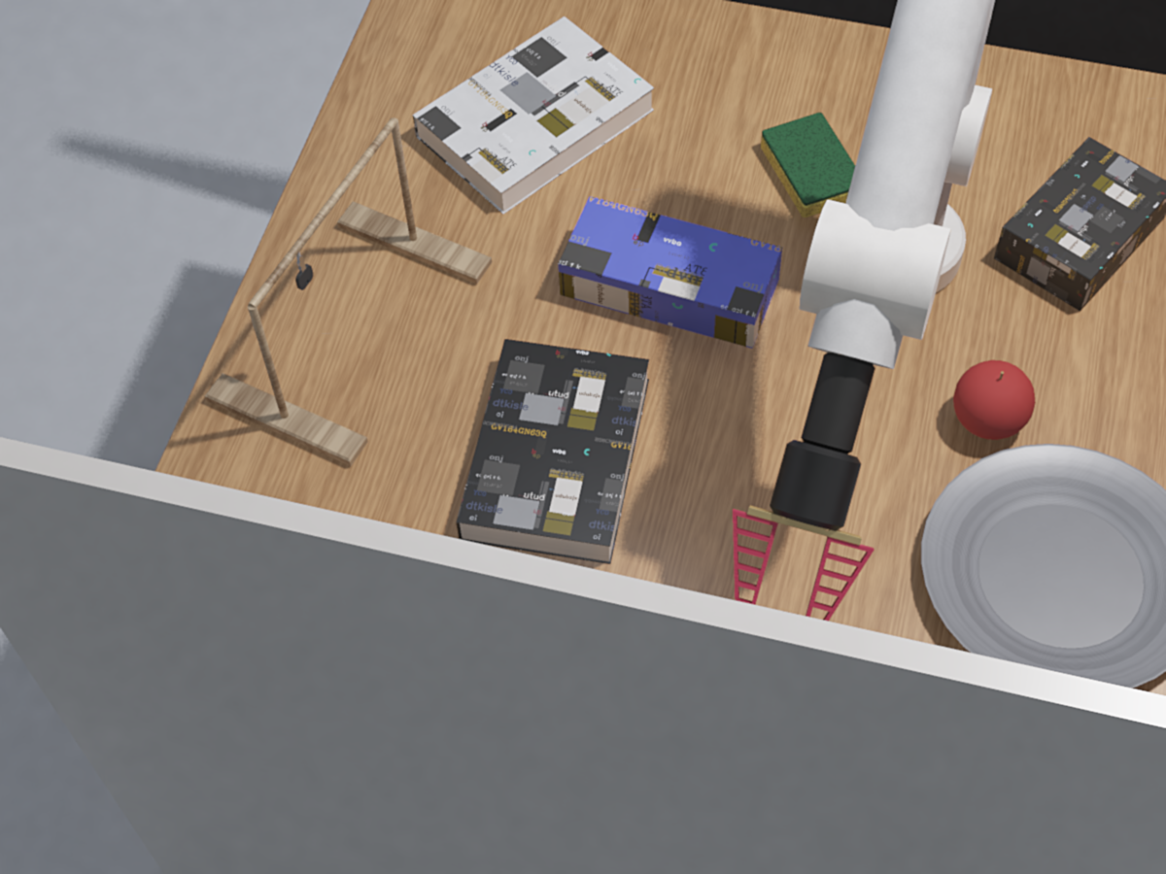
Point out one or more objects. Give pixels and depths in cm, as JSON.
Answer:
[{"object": "book", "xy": [555, 452], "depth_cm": 161.9}, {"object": "box", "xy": [1082, 223], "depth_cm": 172.2}]

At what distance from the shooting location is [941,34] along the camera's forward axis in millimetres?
1352

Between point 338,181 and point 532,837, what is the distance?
70.7 centimetres

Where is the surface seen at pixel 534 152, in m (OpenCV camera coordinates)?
(-0.048, -0.285, 1.810)

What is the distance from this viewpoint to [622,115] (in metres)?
1.85

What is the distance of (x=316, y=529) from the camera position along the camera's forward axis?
115.6 cm

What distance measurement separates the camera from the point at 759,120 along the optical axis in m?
1.87

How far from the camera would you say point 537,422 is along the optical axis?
5.369 ft

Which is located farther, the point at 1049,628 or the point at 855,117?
the point at 855,117

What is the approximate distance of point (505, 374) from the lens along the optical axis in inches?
65.60

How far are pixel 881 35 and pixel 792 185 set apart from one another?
0.25 m

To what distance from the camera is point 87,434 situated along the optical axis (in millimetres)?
2556

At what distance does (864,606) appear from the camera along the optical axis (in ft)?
5.14

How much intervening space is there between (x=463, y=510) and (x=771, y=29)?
685mm

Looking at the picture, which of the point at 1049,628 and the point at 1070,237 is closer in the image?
the point at 1049,628

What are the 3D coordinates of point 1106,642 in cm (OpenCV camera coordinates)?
(44.5, 17.5, 153.6)

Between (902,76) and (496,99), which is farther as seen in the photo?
(496,99)

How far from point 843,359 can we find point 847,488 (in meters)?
0.10
